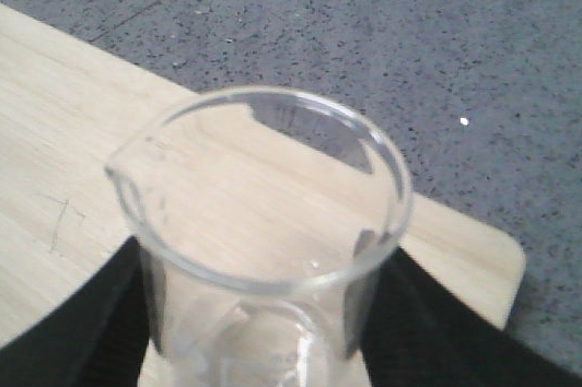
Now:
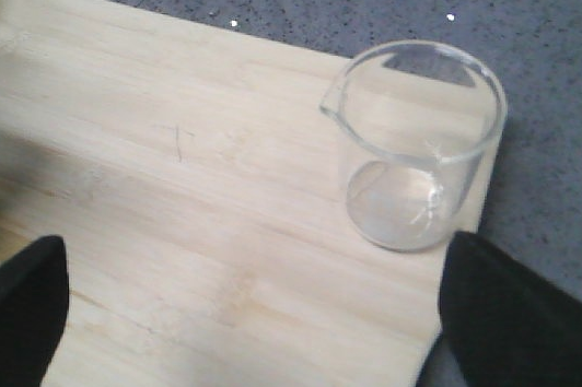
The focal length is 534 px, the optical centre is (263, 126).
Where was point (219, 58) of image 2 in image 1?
[156, 119]
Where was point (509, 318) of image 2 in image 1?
on the gripper
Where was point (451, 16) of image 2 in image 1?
[464, 121]
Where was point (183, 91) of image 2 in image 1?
[95, 153]
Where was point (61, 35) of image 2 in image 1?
out of view
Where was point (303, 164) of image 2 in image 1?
hidden
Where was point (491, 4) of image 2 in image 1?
[517, 115]
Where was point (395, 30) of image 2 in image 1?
[391, 124]
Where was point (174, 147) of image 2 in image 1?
[52, 229]
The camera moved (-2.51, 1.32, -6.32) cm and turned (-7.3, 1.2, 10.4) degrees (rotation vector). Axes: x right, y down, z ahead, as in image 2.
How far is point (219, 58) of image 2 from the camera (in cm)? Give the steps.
Same point in image 1: (156, 119)
Lens distortion: small
With the camera's turn undone = (156, 119) rotated by (7.3, -1.2, -10.4) degrees = (138, 71)
Shift in x = 138 - 219 = -81 px
Pixels from centre = 138 - 263 = -125 px
Depth = (focal length * move right - pixels from centre * move ahead) / shift = (534 * (-2.51) - (-125) * (-6.32)) / (-81) = (-1340.34 - 790) / (-81) = -2130.34 / (-81) = 26.3 cm
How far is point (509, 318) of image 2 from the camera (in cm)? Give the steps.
Same point in image 1: it moves with the camera, so can't triangulate
Depth: about 8.7 cm
